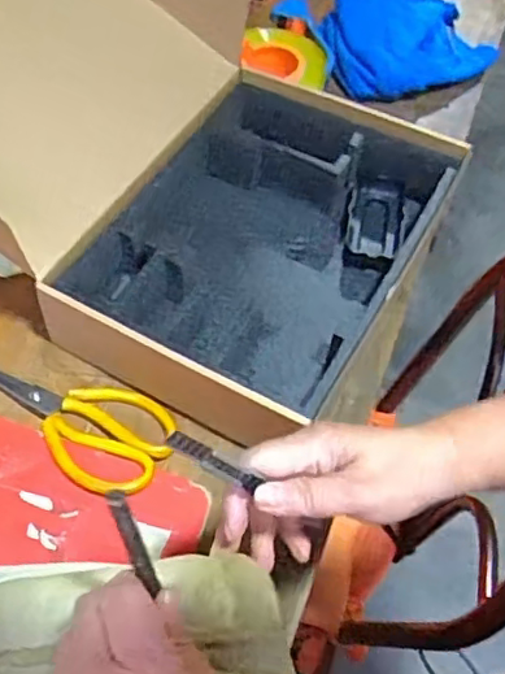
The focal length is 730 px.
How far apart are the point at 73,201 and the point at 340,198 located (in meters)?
0.263

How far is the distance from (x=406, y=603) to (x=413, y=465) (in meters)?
0.546

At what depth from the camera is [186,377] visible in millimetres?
557

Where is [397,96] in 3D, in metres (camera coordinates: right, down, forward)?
(0.167, -0.278, 0.869)

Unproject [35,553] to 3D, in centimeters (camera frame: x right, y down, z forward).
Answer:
(-16.6, 16.5, 53.8)

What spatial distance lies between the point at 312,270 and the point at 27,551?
366 millimetres

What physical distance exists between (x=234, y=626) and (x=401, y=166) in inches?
21.32

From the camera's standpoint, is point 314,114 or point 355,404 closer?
point 355,404

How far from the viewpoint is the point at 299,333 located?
663 mm

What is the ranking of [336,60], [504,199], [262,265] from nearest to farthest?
[262,265], [336,60], [504,199]

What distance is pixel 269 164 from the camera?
73.4 centimetres

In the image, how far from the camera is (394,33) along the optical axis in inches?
35.06

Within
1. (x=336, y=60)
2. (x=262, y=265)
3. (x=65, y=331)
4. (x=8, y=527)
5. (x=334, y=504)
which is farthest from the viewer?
(x=336, y=60)

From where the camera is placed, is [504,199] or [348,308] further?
[504,199]

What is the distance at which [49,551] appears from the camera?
54.1 centimetres

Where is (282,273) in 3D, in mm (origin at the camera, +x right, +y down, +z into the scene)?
(27, -60, 705)

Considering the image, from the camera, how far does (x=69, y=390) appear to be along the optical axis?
627 millimetres

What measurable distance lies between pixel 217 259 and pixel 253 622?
41.9 centimetres

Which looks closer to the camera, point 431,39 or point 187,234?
point 187,234

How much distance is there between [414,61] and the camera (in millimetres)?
877

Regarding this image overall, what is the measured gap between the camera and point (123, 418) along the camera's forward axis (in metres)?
0.612

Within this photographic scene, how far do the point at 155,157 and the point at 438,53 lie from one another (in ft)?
1.276

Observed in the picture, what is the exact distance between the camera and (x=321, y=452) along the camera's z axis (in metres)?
0.378
